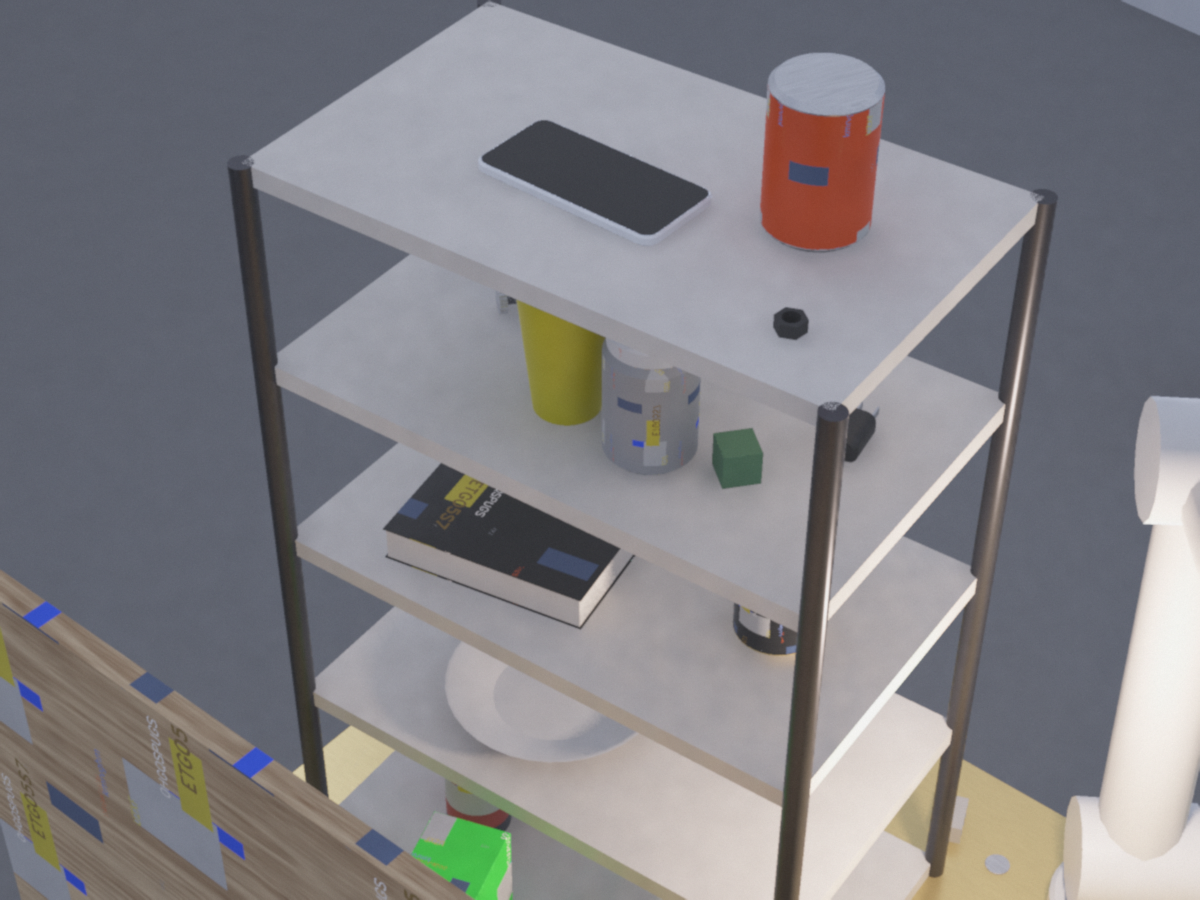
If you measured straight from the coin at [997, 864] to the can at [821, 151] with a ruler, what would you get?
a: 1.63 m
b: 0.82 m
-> b
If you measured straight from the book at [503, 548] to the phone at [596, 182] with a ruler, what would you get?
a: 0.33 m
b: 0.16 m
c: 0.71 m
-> a
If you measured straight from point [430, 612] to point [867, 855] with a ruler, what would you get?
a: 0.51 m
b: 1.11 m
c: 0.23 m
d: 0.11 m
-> a
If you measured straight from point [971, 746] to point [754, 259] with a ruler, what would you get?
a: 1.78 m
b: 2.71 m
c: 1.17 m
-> a
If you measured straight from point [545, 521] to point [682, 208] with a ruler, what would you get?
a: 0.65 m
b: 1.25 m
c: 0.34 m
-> c
